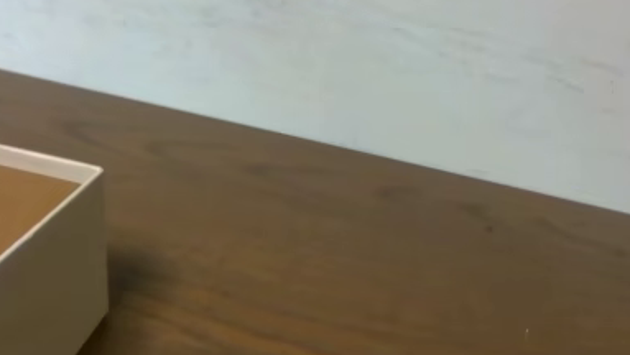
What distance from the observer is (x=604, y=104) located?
1.803 ft

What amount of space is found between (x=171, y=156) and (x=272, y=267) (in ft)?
0.619

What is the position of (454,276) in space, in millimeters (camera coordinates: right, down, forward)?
(115, 82, 429)

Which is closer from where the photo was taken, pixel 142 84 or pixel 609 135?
pixel 609 135

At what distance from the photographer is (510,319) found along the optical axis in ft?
1.282

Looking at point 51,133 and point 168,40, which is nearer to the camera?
point 51,133

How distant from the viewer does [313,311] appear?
0.365m

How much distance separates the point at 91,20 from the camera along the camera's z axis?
60.3cm

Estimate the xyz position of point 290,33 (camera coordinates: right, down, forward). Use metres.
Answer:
(-0.025, -0.150, 0.572)

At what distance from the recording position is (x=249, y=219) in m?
0.453

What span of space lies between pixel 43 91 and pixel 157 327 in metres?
0.404

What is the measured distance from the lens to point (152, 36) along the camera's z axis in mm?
599

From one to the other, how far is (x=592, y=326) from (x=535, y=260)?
8.3 cm

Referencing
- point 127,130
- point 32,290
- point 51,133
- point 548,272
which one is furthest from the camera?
point 127,130

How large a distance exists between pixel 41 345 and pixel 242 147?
0.355 m

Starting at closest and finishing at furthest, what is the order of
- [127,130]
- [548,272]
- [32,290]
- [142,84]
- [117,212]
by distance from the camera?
[32,290], [117,212], [548,272], [127,130], [142,84]

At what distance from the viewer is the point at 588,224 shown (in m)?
0.552

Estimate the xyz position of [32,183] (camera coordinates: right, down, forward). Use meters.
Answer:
(-0.152, 0.003, 0.290)

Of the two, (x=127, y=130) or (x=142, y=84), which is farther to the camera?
(x=142, y=84)

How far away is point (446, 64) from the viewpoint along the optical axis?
559mm

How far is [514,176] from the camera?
1.963ft

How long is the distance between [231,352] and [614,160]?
1.545ft

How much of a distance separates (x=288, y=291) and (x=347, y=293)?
4.4 cm
